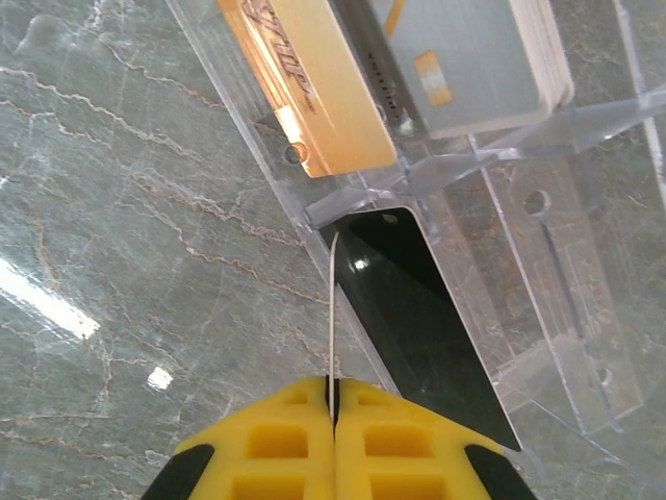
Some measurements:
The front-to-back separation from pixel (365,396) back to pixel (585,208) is 3.1 in.
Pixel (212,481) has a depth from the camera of 2.1 in.
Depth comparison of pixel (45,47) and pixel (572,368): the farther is pixel (572,368).
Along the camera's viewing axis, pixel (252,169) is 5.4 in out.
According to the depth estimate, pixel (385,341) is 5.4 in from the camera.
